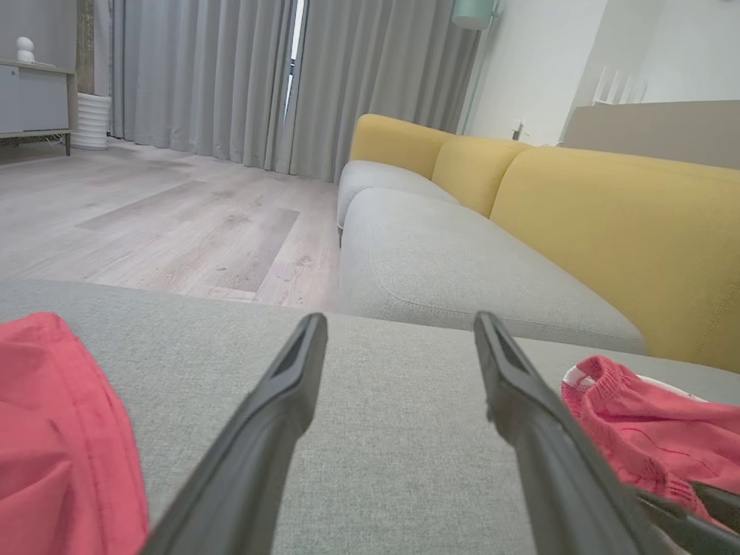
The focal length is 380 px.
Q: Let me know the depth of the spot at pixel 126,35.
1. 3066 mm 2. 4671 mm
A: 1. 3066 mm
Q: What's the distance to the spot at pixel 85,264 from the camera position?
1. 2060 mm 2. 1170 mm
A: 2. 1170 mm
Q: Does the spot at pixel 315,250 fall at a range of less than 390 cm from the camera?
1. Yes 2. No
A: 1. Yes
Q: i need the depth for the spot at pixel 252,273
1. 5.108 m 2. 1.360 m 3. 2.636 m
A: 2. 1.360 m
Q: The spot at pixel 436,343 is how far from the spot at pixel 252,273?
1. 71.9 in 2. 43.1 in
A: 2. 43.1 in
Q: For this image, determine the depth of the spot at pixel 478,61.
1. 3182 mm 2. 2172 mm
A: 1. 3182 mm
